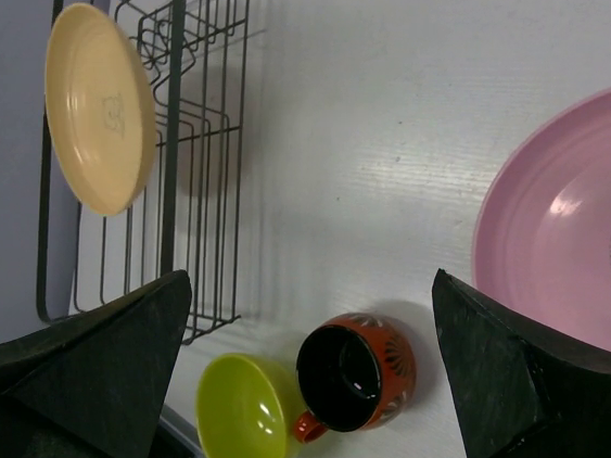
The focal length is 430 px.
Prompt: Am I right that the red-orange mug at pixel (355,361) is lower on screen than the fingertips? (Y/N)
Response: Y.

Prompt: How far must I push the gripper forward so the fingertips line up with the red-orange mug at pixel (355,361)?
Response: 2.1 in.

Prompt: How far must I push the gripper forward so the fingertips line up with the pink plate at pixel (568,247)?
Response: 3.0 in.

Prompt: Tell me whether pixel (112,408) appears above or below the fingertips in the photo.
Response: Below.

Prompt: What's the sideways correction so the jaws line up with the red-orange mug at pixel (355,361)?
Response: Right: 1.2 in.

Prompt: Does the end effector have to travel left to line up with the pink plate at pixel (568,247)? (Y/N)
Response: N.

